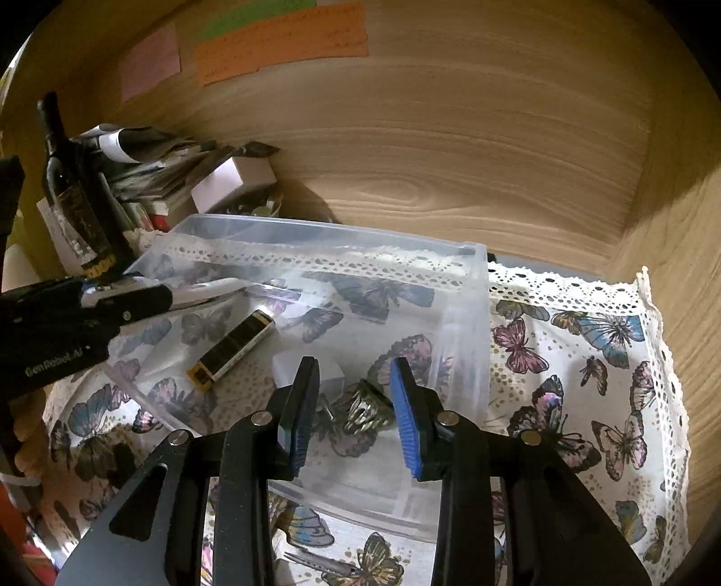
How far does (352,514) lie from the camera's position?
4.69 inches

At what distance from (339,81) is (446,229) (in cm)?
19.9

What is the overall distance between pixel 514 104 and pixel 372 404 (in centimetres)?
28.1

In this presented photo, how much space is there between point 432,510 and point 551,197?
0.30 metres

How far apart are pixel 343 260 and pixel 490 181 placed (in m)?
0.17

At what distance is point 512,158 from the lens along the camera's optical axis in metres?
0.22

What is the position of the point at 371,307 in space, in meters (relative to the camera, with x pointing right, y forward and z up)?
(0.015, 0.228, -0.007)

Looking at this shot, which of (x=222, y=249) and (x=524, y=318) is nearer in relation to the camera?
(x=524, y=318)

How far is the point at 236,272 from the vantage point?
266 millimetres

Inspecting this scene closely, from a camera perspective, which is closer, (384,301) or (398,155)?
(384,301)

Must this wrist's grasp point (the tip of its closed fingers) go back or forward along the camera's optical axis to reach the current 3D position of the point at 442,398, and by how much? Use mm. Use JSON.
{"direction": "forward", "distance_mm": 38}

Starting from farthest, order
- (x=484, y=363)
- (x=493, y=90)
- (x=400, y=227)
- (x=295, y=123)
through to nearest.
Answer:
1. (x=400, y=227)
2. (x=295, y=123)
3. (x=493, y=90)
4. (x=484, y=363)

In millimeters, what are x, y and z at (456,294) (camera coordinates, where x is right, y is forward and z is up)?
(90, 233, 4)

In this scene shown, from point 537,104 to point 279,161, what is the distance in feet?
0.94

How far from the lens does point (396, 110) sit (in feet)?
0.72

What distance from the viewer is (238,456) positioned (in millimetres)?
59

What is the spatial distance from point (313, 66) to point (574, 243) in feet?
1.14

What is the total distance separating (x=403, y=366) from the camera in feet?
0.36

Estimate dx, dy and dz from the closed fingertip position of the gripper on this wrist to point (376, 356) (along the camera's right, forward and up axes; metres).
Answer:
(0.015, 0.065, -0.004)

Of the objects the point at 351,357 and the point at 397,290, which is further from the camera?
the point at 397,290

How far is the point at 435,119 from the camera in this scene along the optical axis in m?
0.22

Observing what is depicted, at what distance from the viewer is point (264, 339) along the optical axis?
0.21 meters

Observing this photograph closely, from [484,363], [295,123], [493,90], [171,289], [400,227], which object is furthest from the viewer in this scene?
[400,227]

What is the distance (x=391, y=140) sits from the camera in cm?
24.5

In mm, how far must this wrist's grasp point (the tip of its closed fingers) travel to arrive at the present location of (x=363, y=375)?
57

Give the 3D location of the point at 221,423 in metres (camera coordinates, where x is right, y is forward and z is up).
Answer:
(-0.089, 0.158, -0.084)

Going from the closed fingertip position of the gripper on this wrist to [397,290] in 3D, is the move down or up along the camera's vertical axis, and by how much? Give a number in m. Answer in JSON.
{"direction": "up", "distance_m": 0.044}
